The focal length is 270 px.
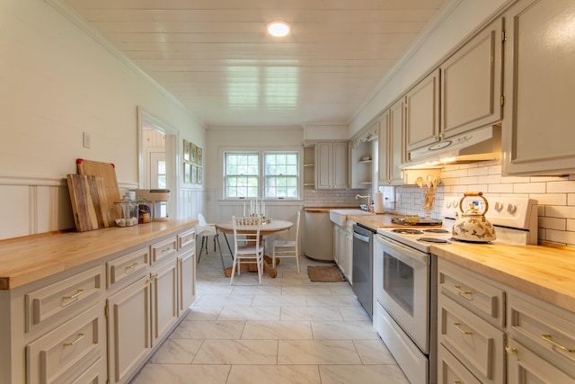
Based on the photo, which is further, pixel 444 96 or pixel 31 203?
pixel 444 96

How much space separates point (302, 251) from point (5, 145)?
427 cm

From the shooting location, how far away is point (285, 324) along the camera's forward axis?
2.41 meters

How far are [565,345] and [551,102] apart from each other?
34.9 inches

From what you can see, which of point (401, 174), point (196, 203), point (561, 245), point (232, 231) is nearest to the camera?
point (561, 245)

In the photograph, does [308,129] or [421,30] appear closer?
[421,30]

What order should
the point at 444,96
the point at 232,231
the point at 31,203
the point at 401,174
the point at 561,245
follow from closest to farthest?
the point at 561,245 < the point at 31,203 < the point at 444,96 < the point at 401,174 < the point at 232,231

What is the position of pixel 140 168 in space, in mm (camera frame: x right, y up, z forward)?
(-1491, 237, 2703)

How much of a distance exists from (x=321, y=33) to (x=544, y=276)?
2017mm

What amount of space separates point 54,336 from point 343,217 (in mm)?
2899

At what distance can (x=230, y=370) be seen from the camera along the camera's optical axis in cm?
179

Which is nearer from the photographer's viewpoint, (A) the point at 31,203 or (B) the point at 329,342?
(A) the point at 31,203

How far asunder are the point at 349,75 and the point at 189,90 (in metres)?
1.90

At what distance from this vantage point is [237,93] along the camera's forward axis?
3.35m

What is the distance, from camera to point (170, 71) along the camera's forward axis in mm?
2715

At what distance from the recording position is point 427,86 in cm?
205

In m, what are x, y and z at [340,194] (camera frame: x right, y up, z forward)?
(0.99, -0.05, 5.04)

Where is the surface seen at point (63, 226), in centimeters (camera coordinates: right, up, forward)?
(-147, -22, 175)

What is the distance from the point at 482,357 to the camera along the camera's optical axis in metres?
1.06

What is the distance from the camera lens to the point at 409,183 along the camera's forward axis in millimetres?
2533

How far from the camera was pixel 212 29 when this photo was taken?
6.61 ft

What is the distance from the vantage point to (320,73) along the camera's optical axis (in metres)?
2.76

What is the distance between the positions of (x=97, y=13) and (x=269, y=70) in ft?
4.68
